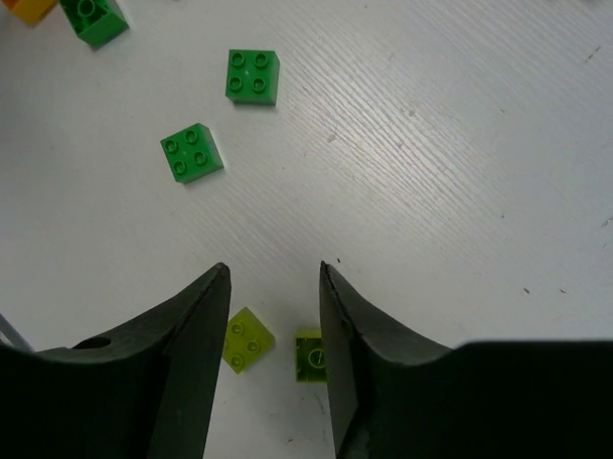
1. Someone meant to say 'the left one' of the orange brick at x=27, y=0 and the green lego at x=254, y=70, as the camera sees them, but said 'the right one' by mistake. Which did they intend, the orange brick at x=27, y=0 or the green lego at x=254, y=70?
the orange brick
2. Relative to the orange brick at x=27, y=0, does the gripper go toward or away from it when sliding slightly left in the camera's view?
toward
